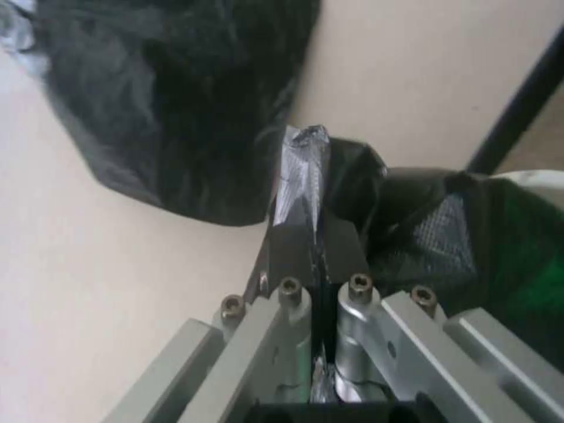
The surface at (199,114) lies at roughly three hundred ninety-seven millimetres from the camera.
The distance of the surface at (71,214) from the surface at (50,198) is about thirty-five millimetres.
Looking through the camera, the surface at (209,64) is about three hundred seventy-five millimetres away.
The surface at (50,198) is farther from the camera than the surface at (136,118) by sixty-seven millimetres.
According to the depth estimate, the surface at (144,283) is five hundred sixty-nine millimetres from the camera.
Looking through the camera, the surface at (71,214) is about four hundred eighty-one millimetres away.
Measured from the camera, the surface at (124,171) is four hundred twenty-three millimetres away.
